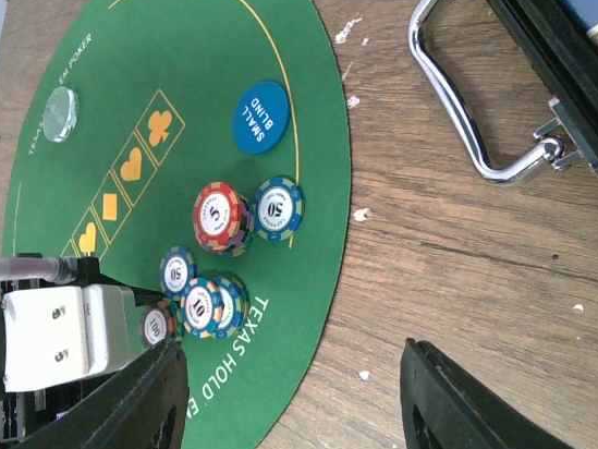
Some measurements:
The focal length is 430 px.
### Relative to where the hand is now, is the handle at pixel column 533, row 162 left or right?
From what I can see, right.

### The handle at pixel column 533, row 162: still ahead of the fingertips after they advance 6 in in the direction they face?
no

